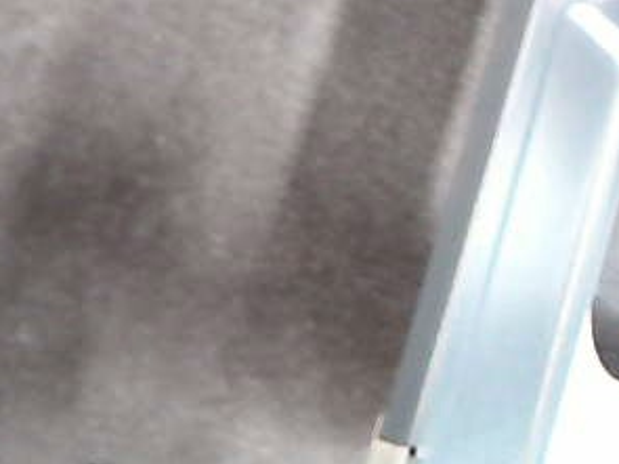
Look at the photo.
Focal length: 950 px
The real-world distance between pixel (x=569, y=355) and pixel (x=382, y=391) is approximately 1.8 in.
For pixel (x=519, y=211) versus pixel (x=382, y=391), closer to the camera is pixel (x=519, y=211).
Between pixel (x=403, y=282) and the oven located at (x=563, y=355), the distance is 1.8 in.
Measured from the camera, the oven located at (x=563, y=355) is 5.6 in away.
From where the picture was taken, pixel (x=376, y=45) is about 6.9 in away.
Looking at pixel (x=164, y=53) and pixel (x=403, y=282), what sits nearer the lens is pixel (x=164, y=53).
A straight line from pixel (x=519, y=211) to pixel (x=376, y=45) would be 2.1 in long.
